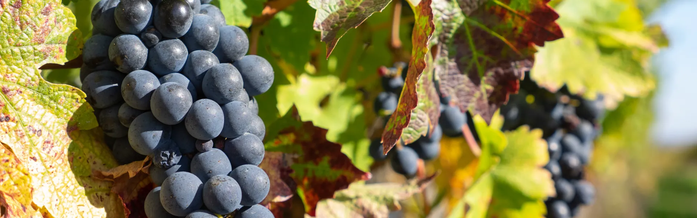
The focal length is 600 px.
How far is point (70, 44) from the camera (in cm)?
21.8
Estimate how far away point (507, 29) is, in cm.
26.3
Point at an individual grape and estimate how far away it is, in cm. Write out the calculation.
Pixel: (103, 89)
Endpoints: (85, 98), (122, 80)
Size in the image = √((122 − 85)² + (98 − 80)²) = 41 px
Physical size ≈ 1.5 cm
Depth = focal length × physical size / size in the image = 600 × 1.5 / 41 = 22.0 cm
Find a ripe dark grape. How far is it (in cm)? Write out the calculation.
Pixel: (210, 164)
Endpoints: (191, 167), (229, 161)
Size in the image = √((229 − 191)² + (167 − 161)²) = 38 px
Physical size ≈ 1.3 cm
Depth = focal length × physical size / size in the image = 600 × 1.3 / 38 = 20.5 cm
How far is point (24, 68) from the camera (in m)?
0.21
